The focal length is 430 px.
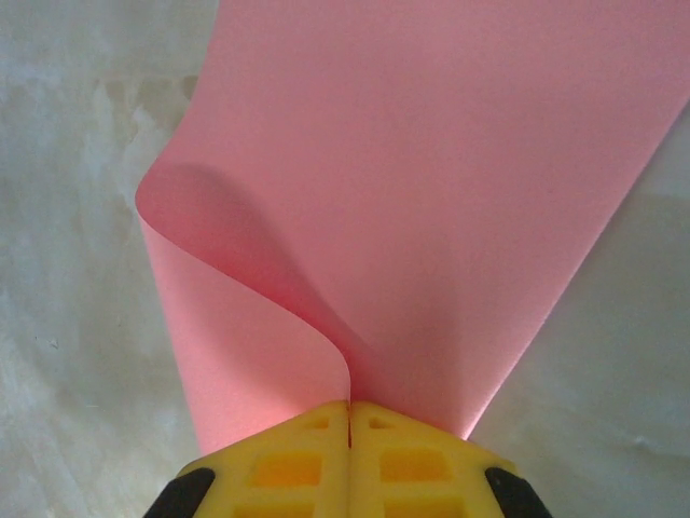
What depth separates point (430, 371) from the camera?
0.082m

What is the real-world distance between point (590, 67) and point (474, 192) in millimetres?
25

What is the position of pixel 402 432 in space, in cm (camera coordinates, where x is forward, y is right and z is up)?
(7.5, 1.0, -3.0)

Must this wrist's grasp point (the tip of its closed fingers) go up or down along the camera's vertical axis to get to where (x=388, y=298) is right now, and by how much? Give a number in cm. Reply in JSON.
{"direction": "up", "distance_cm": 2.8}

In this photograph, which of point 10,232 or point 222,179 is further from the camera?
point 10,232

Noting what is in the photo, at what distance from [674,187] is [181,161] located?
10.8 centimetres

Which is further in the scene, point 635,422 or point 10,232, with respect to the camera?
point 10,232

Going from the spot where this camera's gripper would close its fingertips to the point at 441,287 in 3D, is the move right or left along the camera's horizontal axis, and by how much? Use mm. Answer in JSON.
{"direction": "right", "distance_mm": 17}

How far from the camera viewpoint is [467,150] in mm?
74

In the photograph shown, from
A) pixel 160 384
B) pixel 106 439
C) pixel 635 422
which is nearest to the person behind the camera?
pixel 635 422

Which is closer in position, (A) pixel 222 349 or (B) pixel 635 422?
(B) pixel 635 422

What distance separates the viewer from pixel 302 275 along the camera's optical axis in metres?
0.096

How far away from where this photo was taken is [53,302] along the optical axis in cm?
16.4

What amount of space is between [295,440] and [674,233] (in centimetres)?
6.7

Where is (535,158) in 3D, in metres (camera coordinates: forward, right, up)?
(0.069, 0.031, 0.017)

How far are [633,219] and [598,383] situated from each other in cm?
2.7

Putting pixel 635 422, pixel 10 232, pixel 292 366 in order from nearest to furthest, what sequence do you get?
pixel 635 422, pixel 292 366, pixel 10 232

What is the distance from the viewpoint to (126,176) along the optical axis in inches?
5.13

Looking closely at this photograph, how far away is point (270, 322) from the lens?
0.338 ft

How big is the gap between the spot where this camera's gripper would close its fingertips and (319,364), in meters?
0.014

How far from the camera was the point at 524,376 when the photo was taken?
7.5 cm

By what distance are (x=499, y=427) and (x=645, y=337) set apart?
0.029 metres

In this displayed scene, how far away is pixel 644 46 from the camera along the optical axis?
60mm

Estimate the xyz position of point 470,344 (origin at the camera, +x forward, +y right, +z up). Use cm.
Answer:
(7.8, 2.3, -1.5)

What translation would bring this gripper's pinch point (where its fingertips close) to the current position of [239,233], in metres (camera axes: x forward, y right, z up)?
(0.012, -0.027, 0.043)

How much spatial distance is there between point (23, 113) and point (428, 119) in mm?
165

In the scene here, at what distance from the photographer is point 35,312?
17.3 centimetres
